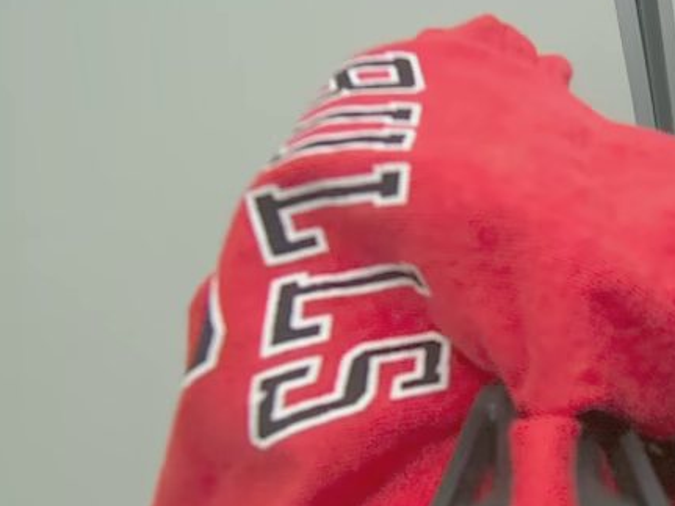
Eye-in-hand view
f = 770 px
[INFO] estimated depth of the point at (x=642, y=307): 8 centimeters
[INFO] depth at the point at (x=420, y=246): 10 centimeters
[INFO] d(the point at (x=231, y=88), the point at (x=27, y=477)): 29 centimeters
